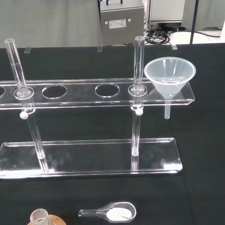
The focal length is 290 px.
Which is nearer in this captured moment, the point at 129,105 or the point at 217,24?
the point at 129,105

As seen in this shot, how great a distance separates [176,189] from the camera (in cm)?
57.6

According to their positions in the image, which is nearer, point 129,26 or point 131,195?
point 131,195

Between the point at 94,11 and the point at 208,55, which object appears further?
the point at 94,11

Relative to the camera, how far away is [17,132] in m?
0.71

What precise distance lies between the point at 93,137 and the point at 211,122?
0.996ft

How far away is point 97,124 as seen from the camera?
729 mm

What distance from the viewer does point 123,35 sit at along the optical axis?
1.90 meters

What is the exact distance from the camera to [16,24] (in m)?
1.64

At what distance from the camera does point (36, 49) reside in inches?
40.81

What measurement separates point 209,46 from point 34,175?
2.545 ft

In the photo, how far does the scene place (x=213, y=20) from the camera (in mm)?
2173

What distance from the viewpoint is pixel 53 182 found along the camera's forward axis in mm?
596

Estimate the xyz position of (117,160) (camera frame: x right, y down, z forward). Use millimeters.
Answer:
(12, 107, 632)

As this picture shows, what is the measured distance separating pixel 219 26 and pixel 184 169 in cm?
188.5

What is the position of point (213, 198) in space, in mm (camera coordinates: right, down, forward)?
(197, 167, 559)

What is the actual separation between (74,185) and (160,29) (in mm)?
2109

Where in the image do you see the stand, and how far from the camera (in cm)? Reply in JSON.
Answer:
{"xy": [84, 156], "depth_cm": 64.3}

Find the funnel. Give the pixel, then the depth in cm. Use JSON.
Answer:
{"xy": [170, 75], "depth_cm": 51.9}
